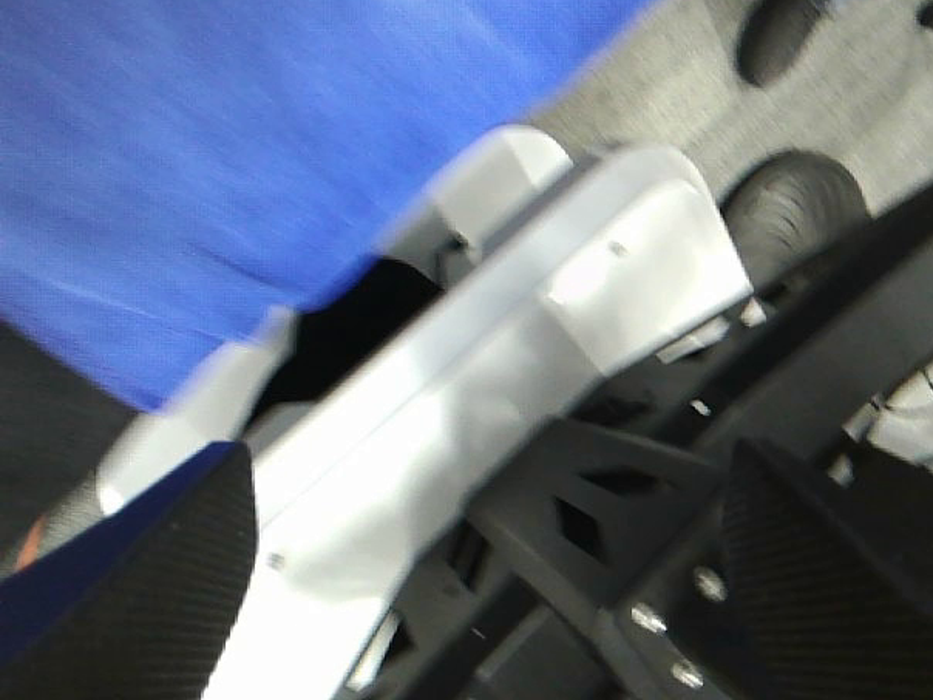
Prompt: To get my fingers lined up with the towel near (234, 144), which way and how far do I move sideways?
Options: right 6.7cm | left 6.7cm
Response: left 6.7cm

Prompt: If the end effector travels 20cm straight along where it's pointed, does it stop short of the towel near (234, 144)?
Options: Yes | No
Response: No

